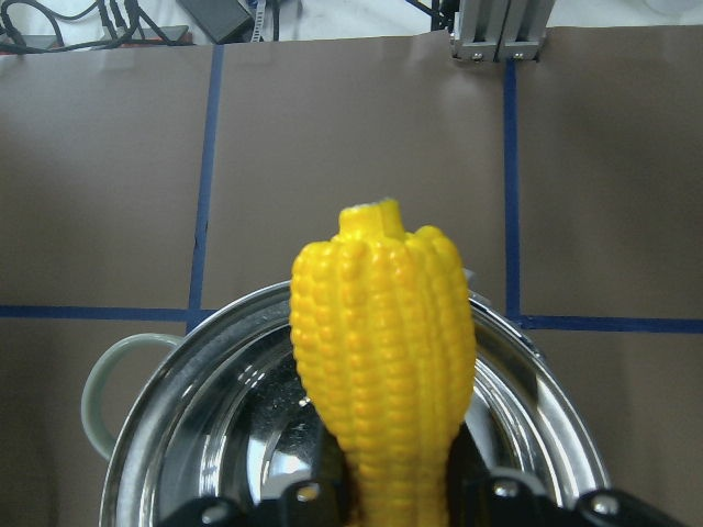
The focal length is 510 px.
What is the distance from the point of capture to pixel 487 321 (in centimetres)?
24.2

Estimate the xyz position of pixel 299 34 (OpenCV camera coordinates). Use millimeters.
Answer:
(-54, -234, 516)

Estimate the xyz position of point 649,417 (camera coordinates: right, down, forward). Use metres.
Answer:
(0.202, 0.104, 0.346)

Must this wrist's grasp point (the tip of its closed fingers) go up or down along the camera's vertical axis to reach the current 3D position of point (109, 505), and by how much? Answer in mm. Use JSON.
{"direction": "down", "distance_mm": 56}

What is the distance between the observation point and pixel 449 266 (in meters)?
0.147

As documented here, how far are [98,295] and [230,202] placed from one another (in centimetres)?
12.9

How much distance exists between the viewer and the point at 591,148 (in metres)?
0.385

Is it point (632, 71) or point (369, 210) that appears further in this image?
point (632, 71)

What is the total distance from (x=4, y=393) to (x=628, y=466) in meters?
0.466

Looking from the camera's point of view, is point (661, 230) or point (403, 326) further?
point (661, 230)

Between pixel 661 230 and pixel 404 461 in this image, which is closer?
pixel 404 461

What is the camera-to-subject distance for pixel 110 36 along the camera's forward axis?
51.1 centimetres

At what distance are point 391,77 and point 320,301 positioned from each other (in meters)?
0.319

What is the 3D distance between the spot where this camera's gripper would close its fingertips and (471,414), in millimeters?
123

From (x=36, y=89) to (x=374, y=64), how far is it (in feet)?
0.987

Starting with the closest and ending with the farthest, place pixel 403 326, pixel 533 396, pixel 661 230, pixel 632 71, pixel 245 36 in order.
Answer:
1. pixel 403 326
2. pixel 533 396
3. pixel 661 230
4. pixel 632 71
5. pixel 245 36

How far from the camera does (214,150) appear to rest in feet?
1.379

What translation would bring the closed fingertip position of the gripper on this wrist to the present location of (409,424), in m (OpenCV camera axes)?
(0.003, -0.014, -0.020)

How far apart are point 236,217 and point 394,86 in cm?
16.6

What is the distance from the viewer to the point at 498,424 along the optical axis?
0.857 feet

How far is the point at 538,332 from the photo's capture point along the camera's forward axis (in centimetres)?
36.4

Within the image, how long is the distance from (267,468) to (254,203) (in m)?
0.203

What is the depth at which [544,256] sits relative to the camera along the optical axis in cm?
37.4

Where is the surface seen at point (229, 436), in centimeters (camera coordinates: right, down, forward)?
(-6.9, 9.6, 28.5)

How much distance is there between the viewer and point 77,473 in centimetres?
38.5

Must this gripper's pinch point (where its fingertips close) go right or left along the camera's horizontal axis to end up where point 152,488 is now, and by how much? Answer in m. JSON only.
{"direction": "left", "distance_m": 0.112}

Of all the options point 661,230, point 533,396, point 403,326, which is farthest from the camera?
point 661,230
